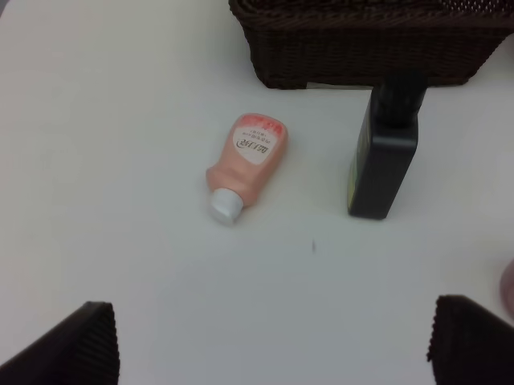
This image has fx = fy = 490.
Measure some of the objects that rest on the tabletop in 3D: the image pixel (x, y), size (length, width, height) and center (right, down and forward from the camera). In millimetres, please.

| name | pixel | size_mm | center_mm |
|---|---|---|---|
| black bottle | [387, 144] | [44, 37, 141] | [97, -30, 385] |
| pink plastic bottle | [255, 145] | [112, 52, 31] | [-13, -19, 441] |

